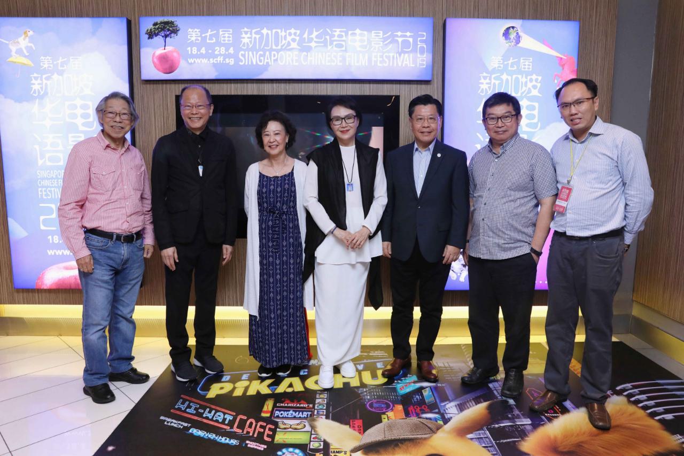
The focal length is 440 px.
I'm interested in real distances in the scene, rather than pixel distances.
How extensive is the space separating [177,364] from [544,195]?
8.48ft

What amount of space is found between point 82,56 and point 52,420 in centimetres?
266

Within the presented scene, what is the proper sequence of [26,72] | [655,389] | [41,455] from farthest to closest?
[26,72] > [655,389] > [41,455]

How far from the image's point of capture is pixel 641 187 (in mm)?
2299

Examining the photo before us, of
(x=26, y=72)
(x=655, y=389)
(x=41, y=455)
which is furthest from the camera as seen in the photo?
(x=26, y=72)

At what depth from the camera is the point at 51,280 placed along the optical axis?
146 inches

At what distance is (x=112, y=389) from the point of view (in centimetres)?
289

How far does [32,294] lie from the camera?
3.79 meters

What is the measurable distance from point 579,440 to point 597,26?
10.1ft

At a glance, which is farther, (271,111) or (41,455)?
(271,111)

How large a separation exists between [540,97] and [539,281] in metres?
1.50

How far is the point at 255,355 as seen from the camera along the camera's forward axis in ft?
9.96

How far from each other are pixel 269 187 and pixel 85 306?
4.44 feet

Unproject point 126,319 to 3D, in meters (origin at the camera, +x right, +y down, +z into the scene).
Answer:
(-1.43, 0.61, 2.94)

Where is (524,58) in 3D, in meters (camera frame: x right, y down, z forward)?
(1.44, -1.34, 3.49)

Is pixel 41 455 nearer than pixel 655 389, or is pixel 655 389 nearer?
pixel 41 455

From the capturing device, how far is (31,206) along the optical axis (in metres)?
3.60

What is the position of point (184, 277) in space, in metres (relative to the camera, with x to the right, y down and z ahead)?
(-1.05, 0.33, 2.95)

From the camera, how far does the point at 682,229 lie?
11.0ft

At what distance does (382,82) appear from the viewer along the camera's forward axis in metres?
3.54

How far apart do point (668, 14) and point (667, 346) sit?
2.60 m

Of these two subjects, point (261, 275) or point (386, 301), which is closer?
point (261, 275)

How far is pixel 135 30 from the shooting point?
11.5ft
